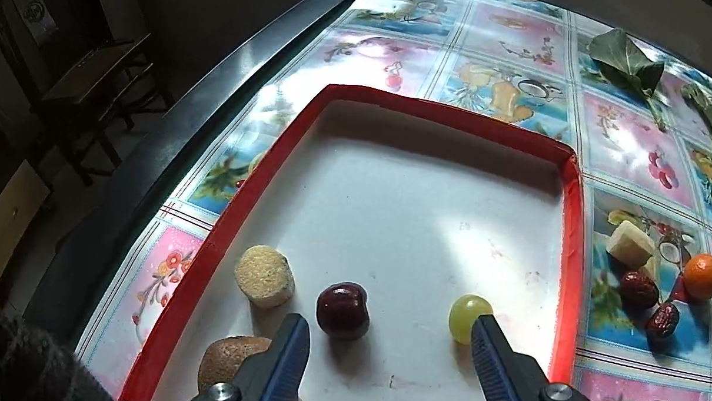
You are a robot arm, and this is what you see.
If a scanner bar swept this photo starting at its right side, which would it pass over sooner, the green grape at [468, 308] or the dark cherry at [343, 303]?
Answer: the green grape
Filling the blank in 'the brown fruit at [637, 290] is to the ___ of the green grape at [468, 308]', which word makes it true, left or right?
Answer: right
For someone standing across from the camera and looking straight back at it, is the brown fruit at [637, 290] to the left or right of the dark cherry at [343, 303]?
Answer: left
